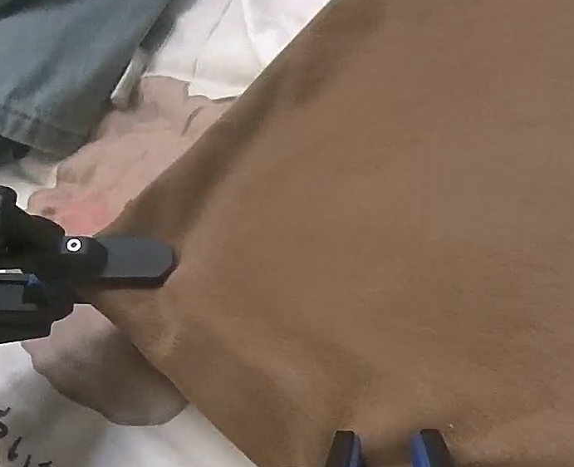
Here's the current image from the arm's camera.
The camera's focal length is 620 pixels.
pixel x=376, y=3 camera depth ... 27 cm
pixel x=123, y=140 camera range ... 36 cm
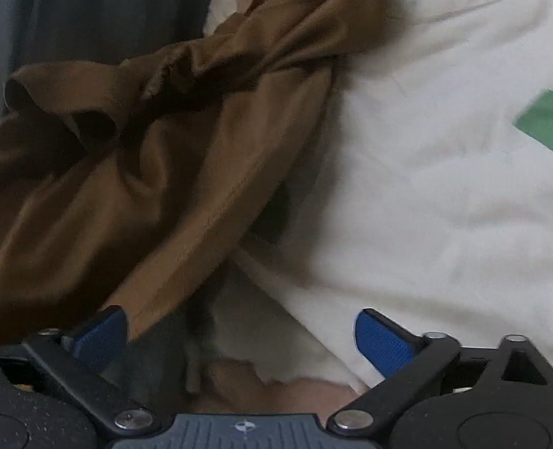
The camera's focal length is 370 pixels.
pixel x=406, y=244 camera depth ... 20 cm
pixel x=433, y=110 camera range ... 21 cm
